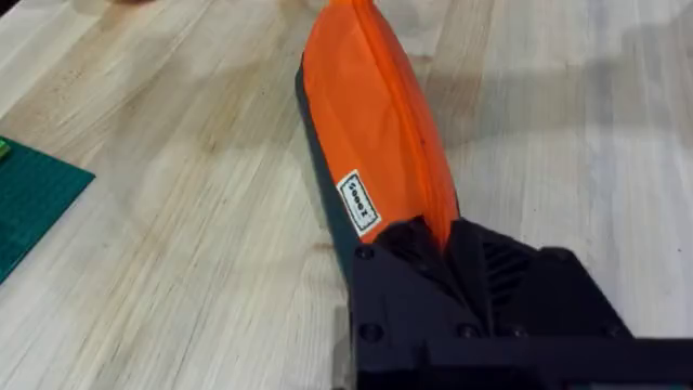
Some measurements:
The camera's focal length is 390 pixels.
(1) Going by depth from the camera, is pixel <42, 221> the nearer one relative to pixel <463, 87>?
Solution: yes
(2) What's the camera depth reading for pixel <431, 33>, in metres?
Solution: The camera sees pixel <431, 33> at a depth of 0.381 meters.
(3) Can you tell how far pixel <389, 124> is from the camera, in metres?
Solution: The camera sees pixel <389, 124> at a depth of 0.211 meters.
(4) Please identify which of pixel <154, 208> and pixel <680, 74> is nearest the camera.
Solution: In the depth comparison of pixel <154, 208> and pixel <680, 74>, the closer one is pixel <154, 208>.
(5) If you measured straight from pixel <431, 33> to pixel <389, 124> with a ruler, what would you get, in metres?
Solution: The distance from pixel <431, 33> to pixel <389, 124> is 0.217 meters.
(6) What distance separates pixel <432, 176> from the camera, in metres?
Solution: Measured from the camera, pixel <432, 176> is 0.198 meters away.
